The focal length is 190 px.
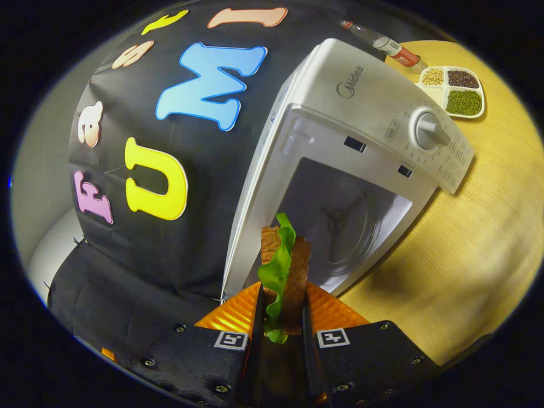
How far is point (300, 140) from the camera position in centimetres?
12.7

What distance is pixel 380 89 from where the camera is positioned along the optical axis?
8.7 centimetres

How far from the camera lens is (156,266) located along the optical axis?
0.714 meters

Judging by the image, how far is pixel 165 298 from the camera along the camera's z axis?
0.731 m

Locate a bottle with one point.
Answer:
(385, 42)

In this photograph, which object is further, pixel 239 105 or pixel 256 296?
pixel 239 105

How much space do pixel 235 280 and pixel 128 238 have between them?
29.76 inches

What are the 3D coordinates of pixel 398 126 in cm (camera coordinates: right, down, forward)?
(9.8, -7.0, 10.5)

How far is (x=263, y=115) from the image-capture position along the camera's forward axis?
0.469 meters

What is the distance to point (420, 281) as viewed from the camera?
18.0 cm

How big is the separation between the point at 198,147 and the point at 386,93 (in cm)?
53.0

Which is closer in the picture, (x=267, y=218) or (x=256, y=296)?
(x=256, y=296)

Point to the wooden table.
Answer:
(481, 238)

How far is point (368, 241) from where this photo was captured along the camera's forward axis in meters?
0.274

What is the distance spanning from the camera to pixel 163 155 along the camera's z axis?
492 mm

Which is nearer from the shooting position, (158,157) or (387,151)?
(387,151)

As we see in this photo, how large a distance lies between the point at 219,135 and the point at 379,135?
1.581 feet

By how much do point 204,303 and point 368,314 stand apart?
784mm

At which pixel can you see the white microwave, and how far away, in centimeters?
(368, 97), 9.2 centimeters

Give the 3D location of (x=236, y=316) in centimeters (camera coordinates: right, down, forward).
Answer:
(-2.1, 7.3, 8.4)
